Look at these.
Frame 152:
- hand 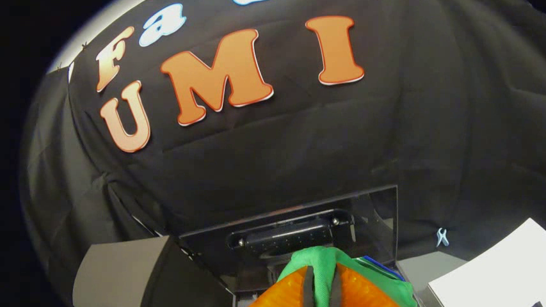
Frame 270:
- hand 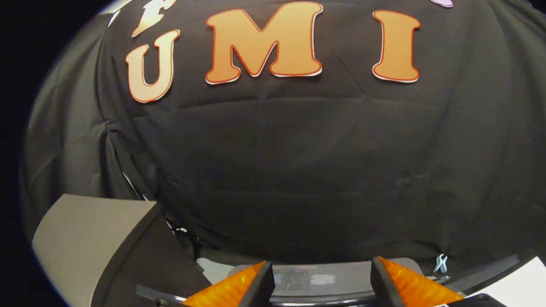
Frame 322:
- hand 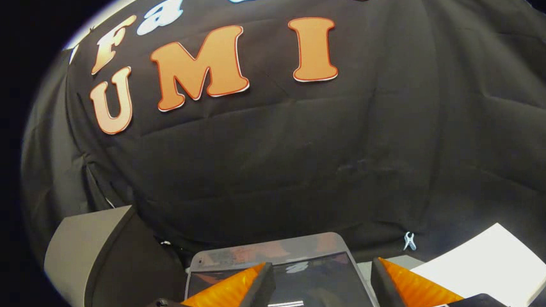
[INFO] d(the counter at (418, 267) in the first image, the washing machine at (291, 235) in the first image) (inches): 51.7
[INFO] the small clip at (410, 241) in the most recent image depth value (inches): 41.9
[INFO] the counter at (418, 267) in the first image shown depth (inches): 36.3
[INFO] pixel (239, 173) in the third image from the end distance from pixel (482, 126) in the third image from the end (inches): 47.7
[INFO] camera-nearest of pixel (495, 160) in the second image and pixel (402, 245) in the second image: pixel (495, 160) in the second image
